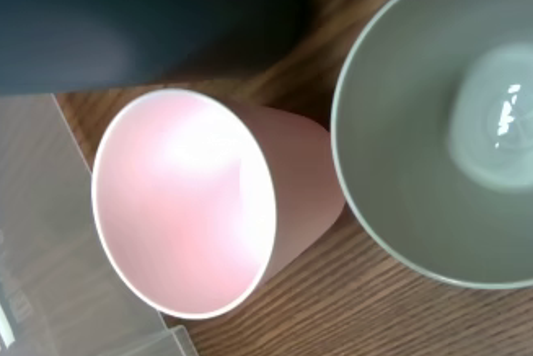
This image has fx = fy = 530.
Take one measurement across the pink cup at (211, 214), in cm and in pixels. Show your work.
Real span ≈ 7.1 cm
Edge pixels: (190, 317), (235, 104)
Span in the image = √((235 − 190)² + (317 − 104)²) = 218 px
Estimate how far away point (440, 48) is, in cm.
16.8
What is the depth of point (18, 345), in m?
0.37
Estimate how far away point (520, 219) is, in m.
0.18
